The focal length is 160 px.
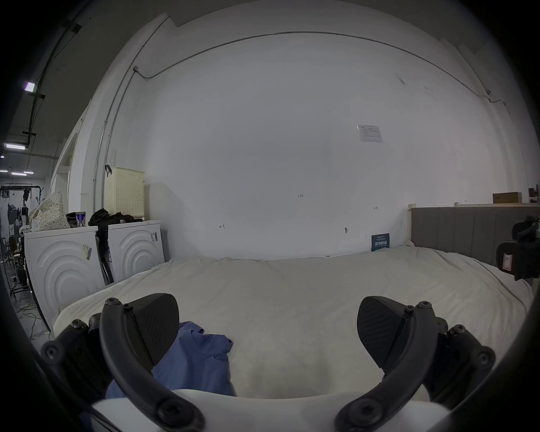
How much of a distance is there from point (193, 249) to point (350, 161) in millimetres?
1356

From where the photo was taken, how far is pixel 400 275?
545 millimetres

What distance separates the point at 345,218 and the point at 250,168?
0.767 meters

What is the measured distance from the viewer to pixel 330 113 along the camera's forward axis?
1.025 m

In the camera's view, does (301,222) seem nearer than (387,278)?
No

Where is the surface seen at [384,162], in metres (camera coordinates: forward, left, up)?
(0.989, -0.880, 0.416)

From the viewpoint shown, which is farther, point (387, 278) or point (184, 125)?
point (184, 125)

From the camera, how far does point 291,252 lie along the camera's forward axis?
3.631 feet

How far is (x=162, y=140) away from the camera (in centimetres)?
107.3

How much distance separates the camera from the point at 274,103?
1.087 m

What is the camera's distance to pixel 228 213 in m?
1.143

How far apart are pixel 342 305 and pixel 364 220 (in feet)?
2.475

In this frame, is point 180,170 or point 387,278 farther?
point 180,170

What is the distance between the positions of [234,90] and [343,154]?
1.083 meters

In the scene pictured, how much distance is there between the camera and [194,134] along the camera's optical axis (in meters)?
1.109

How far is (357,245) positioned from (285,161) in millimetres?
799

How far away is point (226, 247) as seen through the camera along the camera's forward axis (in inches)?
45.39

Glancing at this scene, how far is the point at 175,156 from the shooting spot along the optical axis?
1.098 metres

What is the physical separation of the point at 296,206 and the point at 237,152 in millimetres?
597

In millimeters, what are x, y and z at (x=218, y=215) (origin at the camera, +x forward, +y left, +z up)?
(1145, 387, 11)

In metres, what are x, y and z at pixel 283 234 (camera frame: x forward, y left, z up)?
(1.105, -0.091, -0.121)
